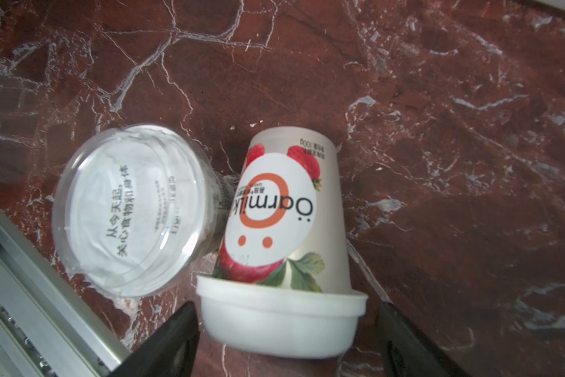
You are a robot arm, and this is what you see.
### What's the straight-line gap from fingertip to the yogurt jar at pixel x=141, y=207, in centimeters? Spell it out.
Eight centimetres.

